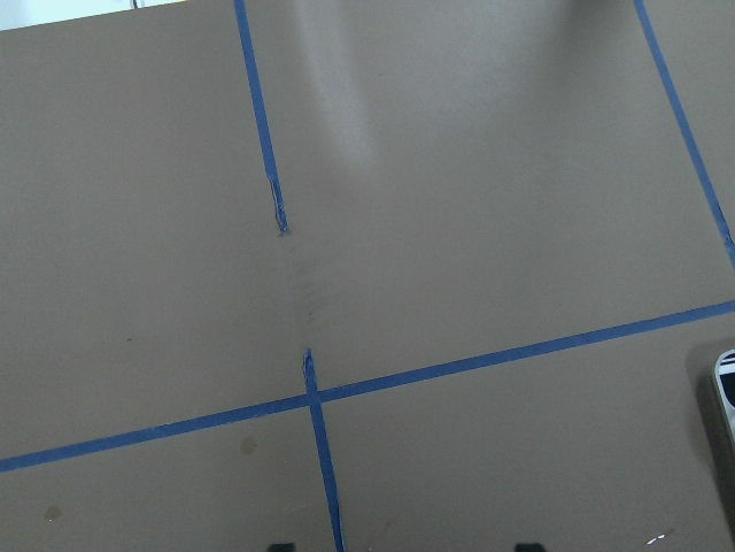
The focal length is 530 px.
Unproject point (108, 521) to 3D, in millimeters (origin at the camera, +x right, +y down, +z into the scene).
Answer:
(-207, 193, 424)

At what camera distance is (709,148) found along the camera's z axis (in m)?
0.51

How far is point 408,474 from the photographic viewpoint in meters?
0.44

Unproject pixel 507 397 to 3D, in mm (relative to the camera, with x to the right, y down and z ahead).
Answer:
(118, 101, 456)

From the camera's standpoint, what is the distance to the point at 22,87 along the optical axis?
0.50 m

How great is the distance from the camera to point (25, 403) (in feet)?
1.45

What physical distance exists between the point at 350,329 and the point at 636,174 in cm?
30.7

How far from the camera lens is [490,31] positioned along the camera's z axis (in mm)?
533

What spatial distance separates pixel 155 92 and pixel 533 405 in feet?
1.47

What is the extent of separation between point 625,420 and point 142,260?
17.30 inches

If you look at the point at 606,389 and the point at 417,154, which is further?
the point at 417,154

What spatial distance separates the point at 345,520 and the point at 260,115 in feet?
1.20

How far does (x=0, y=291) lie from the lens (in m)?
0.46

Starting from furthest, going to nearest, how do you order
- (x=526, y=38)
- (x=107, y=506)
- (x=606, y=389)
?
(x=526, y=38)
(x=606, y=389)
(x=107, y=506)

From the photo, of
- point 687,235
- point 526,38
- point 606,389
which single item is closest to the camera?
point 606,389

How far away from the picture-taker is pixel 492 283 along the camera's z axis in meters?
0.48

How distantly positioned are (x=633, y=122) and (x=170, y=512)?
0.54 meters

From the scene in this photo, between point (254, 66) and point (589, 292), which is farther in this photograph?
point (254, 66)

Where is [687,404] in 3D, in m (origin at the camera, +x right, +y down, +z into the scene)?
(0.275, 0.108, 0.459)

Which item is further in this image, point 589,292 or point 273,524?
point 589,292

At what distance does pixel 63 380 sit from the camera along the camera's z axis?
1.463ft

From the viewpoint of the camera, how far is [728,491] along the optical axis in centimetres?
44.4

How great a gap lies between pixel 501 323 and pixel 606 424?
0.12m
